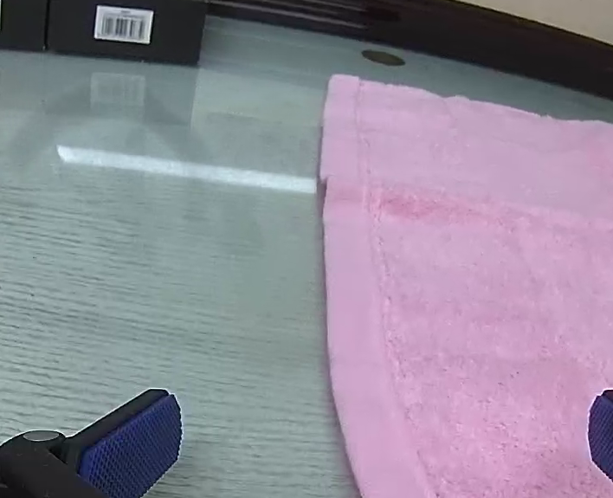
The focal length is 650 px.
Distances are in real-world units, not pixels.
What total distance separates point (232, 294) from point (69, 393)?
6.8 centimetres

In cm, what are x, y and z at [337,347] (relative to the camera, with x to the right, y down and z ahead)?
(0.9, 3.0, 19.6)

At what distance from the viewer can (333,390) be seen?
0.595ft

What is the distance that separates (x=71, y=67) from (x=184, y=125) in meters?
0.097

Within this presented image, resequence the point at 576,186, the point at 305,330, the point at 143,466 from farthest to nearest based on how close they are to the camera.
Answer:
the point at 576,186 → the point at 305,330 → the point at 143,466

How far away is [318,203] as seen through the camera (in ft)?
0.907

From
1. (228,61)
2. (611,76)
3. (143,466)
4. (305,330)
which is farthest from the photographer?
(611,76)

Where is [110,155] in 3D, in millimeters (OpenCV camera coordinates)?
(-89, -41, 279)

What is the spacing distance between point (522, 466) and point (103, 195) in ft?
0.606

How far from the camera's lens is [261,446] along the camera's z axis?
0.542 ft

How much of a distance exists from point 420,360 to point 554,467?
0.172 ft

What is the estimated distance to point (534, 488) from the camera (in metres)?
0.156

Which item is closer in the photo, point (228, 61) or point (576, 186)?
point (576, 186)

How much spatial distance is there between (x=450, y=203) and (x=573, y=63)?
30.8cm

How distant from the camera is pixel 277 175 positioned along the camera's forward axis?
0.290 metres

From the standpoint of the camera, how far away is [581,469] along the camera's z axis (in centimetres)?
16.2

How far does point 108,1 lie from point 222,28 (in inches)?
4.81

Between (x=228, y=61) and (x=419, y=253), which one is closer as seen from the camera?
(x=419, y=253)

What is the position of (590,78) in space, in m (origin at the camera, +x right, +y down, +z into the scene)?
(0.242, -0.148, 0.504)

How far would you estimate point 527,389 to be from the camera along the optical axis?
7.34 inches

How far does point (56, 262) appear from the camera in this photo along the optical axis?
0.211m

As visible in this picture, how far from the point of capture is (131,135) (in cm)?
29.7

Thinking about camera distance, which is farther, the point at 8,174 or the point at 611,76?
the point at 611,76
